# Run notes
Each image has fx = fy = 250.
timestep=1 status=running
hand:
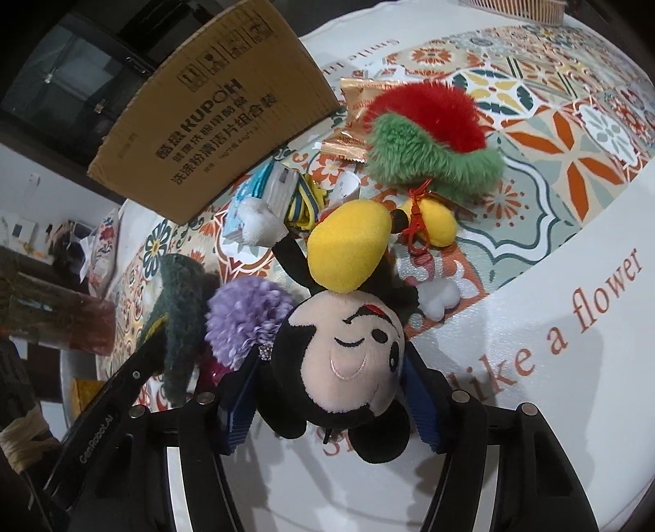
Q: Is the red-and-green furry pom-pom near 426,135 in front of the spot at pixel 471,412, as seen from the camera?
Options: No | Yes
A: No
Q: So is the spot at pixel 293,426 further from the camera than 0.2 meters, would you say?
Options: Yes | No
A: No
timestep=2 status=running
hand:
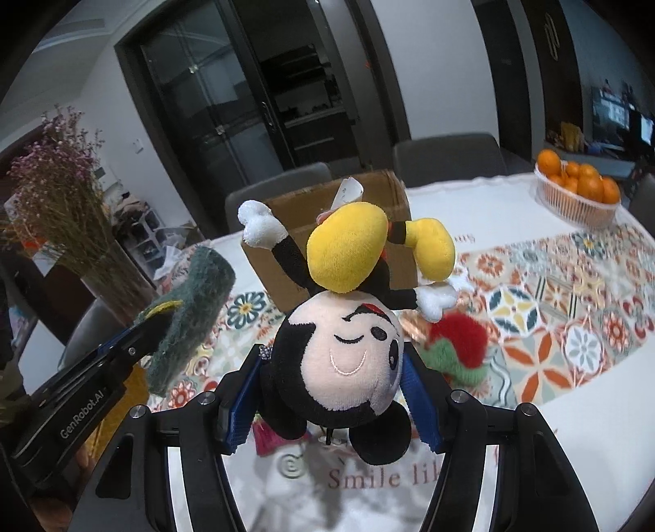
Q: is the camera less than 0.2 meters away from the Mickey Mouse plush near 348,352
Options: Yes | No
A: Yes
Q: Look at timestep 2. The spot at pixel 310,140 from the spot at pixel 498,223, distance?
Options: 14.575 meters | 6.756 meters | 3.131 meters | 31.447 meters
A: 3.131 meters
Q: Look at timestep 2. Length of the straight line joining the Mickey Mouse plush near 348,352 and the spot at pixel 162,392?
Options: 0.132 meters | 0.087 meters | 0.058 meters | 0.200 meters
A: 0.132 meters
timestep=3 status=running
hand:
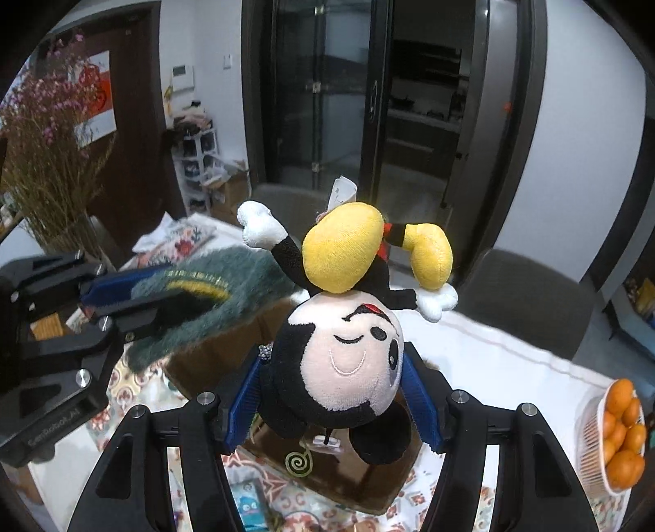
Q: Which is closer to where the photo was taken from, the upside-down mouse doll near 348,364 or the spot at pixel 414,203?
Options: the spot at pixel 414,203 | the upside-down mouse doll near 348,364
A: the upside-down mouse doll near 348,364
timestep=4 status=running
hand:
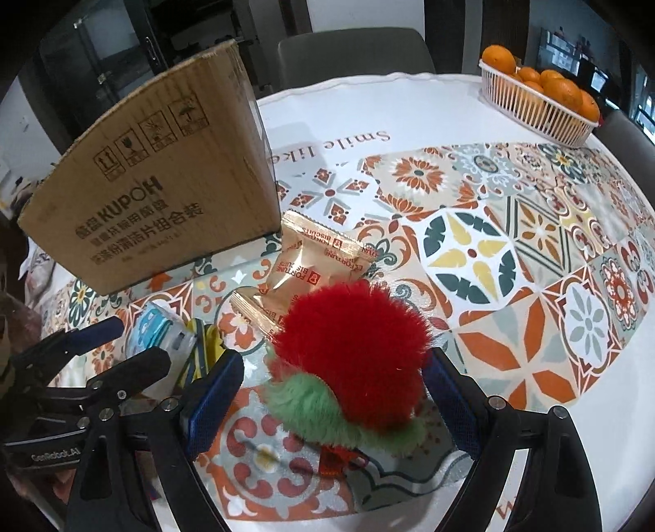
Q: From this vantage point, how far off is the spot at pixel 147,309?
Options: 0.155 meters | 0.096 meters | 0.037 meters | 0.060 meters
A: 0.155 meters
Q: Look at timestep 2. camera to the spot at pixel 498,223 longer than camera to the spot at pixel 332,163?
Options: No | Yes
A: No
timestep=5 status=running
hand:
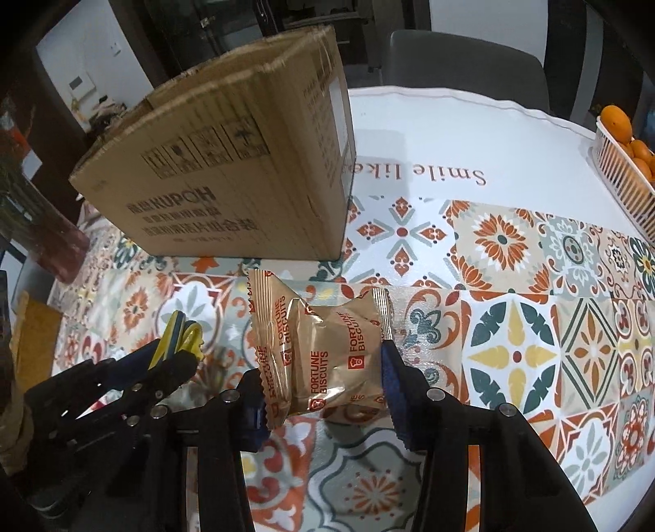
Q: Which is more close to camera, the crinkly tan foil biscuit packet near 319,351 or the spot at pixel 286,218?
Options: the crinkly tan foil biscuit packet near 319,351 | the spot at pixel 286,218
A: the crinkly tan foil biscuit packet near 319,351
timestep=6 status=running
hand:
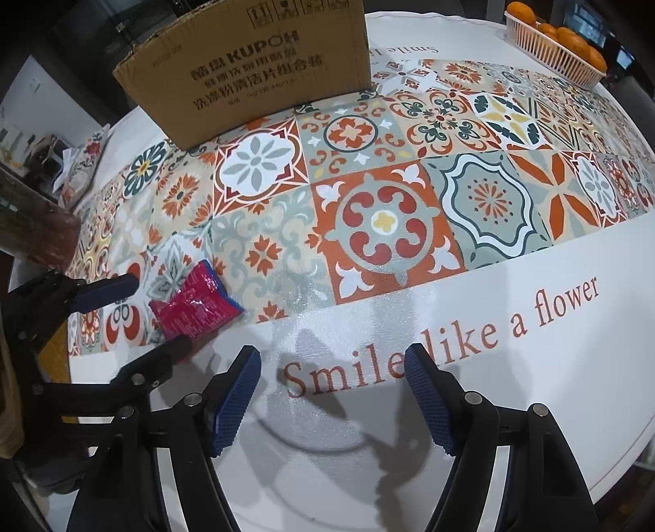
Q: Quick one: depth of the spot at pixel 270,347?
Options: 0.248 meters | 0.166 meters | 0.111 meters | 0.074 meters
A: 0.166 meters
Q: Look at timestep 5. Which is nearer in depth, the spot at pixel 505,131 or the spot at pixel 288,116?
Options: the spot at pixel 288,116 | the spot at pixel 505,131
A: the spot at pixel 288,116
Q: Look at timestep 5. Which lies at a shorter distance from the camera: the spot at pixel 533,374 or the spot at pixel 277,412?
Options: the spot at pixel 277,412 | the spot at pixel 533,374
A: the spot at pixel 277,412
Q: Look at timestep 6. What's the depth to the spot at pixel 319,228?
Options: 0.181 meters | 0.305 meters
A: 0.181 meters
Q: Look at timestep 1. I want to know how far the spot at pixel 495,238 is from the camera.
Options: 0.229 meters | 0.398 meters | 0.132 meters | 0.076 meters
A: 0.132 meters
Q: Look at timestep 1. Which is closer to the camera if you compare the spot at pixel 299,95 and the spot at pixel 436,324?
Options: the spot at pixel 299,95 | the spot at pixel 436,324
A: the spot at pixel 436,324
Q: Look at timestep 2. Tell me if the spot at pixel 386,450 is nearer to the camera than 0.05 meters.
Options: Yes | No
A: No
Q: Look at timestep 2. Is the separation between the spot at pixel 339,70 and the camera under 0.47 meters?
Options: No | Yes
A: No
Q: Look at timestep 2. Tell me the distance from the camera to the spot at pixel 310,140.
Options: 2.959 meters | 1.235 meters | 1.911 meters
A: 2.959 meters
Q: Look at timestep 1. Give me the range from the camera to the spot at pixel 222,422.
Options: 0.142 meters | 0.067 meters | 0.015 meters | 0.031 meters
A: 0.067 meters
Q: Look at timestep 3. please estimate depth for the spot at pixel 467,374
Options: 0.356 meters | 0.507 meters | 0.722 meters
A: 0.356 meters
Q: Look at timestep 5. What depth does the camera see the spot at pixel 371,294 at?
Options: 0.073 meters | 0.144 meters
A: 0.144 meters
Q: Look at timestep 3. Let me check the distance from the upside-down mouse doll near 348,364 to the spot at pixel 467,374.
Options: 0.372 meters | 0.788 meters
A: 0.372 meters
